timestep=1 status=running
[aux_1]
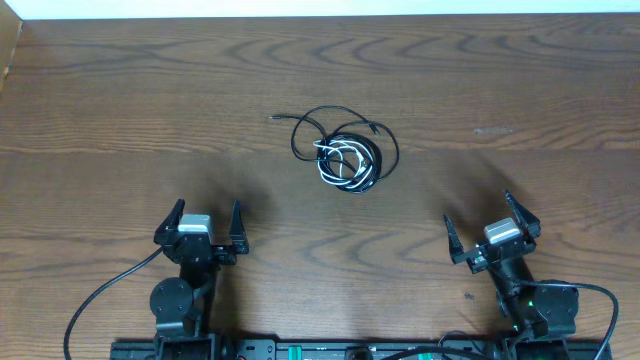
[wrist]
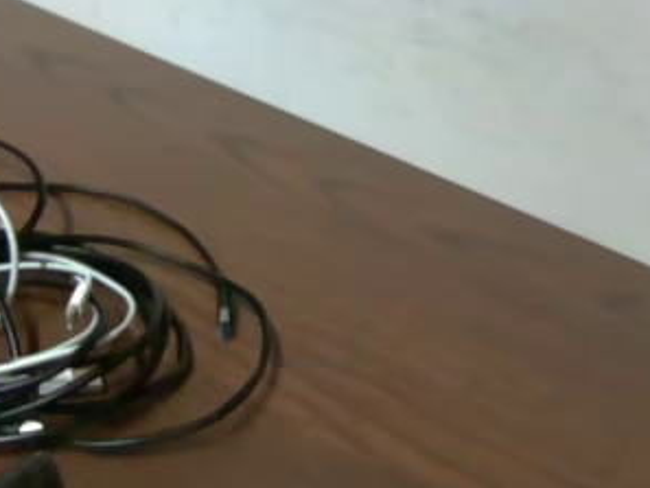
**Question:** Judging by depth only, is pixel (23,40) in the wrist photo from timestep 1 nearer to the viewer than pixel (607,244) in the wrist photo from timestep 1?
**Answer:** no

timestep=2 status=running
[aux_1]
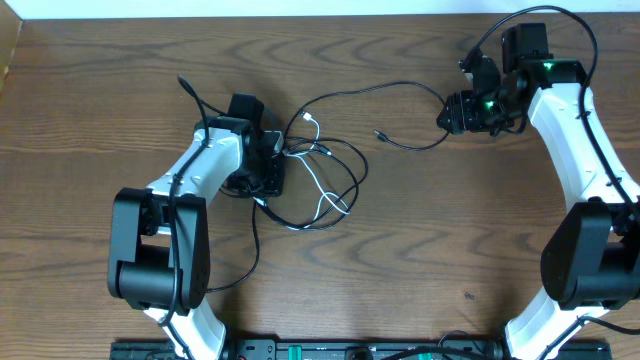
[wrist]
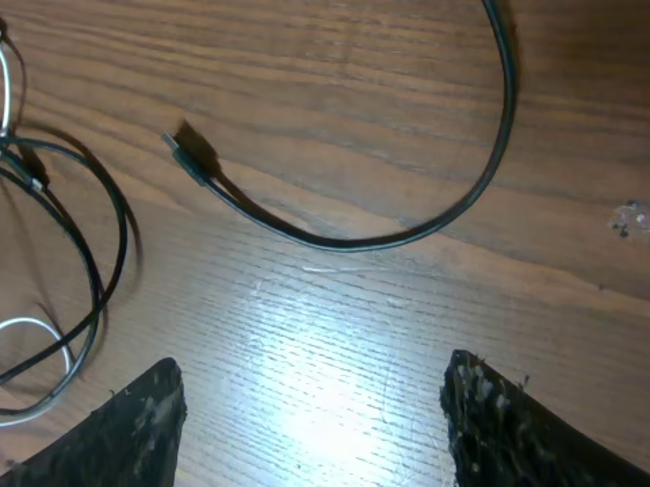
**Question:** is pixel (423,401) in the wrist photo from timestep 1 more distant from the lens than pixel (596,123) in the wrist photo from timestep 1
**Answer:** no

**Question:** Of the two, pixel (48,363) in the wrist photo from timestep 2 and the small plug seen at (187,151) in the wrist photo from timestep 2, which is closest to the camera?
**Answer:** the small plug seen at (187,151) in the wrist photo from timestep 2

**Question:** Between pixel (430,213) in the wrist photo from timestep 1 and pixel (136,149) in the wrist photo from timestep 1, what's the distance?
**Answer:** 227 millimetres

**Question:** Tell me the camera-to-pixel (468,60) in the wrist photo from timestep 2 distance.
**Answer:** 194 millimetres

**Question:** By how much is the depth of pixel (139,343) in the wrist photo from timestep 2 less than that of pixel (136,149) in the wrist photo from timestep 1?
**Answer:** 276 millimetres

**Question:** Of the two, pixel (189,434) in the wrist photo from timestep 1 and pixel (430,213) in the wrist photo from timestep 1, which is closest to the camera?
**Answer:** pixel (189,434) in the wrist photo from timestep 1

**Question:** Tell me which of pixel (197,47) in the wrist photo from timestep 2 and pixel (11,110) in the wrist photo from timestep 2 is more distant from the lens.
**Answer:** pixel (11,110) in the wrist photo from timestep 2

